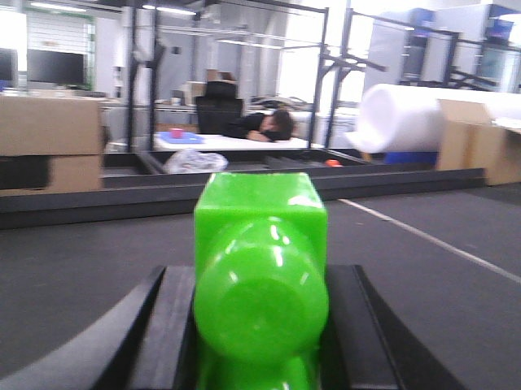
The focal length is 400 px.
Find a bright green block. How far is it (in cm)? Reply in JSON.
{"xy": [261, 300], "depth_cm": 9.0}
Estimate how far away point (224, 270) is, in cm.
9.2
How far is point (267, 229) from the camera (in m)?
0.099
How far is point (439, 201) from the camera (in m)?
1.394
